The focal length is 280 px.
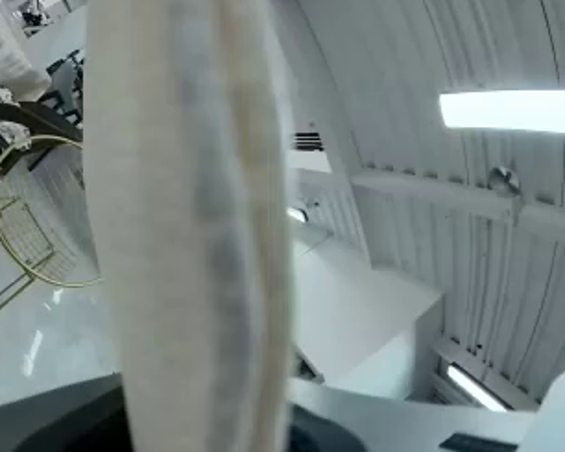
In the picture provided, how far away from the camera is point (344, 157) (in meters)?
2.837

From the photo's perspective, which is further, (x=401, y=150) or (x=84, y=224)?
(x=401, y=150)

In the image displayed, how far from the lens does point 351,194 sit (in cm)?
302.3

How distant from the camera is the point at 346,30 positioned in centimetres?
208.7

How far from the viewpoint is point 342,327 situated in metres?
2.913

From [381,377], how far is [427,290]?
97.7 cm

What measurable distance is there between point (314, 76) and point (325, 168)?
1077 millimetres

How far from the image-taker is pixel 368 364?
2.591 meters

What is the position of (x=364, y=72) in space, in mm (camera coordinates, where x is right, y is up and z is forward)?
(735, 1231, 2242)

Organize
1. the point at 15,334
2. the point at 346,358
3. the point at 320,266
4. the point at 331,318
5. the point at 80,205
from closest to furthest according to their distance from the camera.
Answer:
the point at 15,334 → the point at 80,205 → the point at 346,358 → the point at 331,318 → the point at 320,266

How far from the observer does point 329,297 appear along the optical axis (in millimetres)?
3289

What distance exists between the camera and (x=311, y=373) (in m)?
2.531

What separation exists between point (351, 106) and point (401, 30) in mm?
890

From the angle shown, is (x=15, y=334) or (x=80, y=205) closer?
(x=15, y=334)

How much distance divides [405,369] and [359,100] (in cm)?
275.5

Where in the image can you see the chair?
(32, 226)

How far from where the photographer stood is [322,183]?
3403 mm

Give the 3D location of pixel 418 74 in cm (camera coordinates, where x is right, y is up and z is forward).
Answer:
(100.6, 102.4, 188.6)

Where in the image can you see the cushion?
(191,218)
